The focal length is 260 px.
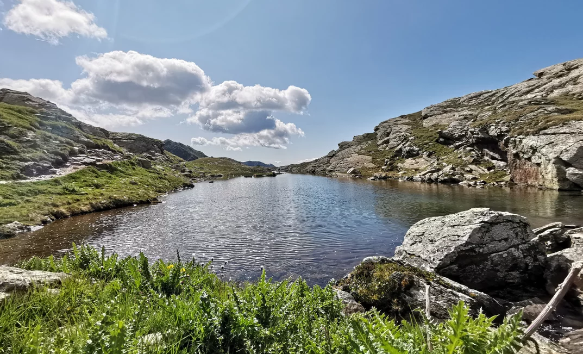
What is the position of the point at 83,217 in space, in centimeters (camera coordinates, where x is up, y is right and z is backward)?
(-505, -2557, -3070)

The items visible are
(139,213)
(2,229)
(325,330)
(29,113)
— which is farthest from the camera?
(29,113)

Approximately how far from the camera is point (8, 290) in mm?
5170

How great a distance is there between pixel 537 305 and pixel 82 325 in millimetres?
13624

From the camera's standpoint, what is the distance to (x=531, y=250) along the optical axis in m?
12.5

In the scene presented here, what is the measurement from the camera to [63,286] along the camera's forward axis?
5.93 metres

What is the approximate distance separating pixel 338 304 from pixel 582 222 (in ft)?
91.0

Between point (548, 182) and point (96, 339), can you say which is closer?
point (96, 339)

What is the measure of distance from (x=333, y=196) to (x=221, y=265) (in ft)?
126

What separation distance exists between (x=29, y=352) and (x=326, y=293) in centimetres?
598

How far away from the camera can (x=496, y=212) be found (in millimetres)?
13625

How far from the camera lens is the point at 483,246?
12472 millimetres

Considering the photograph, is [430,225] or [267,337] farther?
[430,225]

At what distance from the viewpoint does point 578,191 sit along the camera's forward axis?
137ft

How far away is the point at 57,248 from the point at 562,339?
2785 centimetres

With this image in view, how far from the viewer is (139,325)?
4.18 metres

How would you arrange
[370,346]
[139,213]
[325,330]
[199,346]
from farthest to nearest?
[139,213] > [325,330] > [199,346] > [370,346]

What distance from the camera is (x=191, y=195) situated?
5942cm

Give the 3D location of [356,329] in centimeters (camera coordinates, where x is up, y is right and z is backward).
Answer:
(-158, 67, -267)

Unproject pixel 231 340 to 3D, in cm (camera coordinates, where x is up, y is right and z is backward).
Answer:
(-289, -106, -447)

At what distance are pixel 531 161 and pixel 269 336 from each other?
67369mm

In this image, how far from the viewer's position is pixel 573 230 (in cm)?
1414

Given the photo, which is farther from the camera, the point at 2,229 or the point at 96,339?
the point at 2,229
